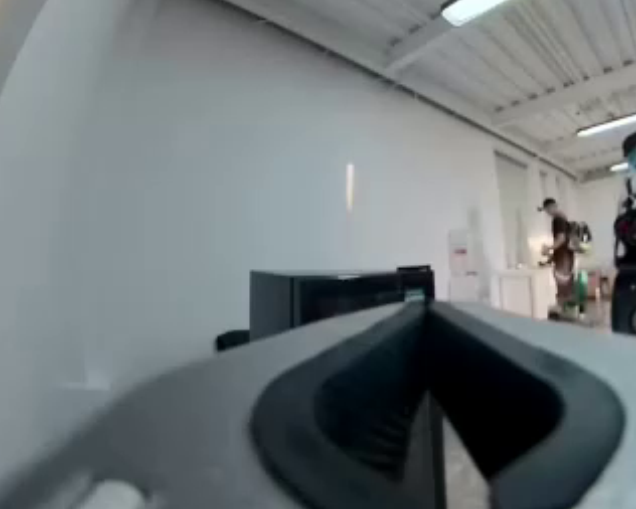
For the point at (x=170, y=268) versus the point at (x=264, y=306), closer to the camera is the point at (x=264, y=306).
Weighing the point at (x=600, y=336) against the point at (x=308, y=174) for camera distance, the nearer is the point at (x=600, y=336).
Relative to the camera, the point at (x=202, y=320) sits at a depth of 1.87 m.
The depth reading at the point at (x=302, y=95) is 2.16 m.
